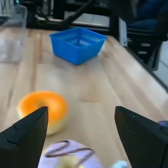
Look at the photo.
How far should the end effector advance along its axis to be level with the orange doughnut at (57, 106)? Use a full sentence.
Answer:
Moving straight along its axis, the tool tip reaches the level of the orange doughnut at (57, 106) after 0.122 m.
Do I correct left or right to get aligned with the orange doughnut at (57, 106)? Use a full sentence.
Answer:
In the photo, the orange doughnut at (57, 106) is found to the left of the gripper.
